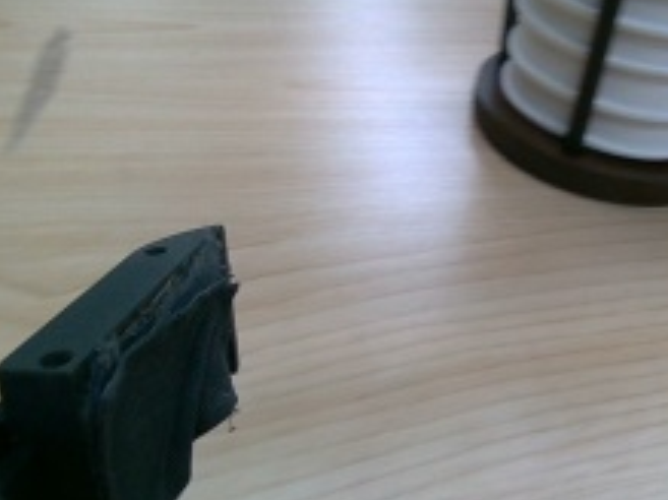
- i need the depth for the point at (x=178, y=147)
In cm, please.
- approximately 23.1 centimeters
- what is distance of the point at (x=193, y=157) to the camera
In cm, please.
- approximately 22.8 centimeters
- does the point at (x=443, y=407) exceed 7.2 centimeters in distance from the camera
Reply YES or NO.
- YES
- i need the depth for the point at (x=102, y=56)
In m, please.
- approximately 0.278 meters
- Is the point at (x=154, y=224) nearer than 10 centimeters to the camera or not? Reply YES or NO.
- NO
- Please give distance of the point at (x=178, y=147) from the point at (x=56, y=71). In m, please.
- approximately 0.070 meters
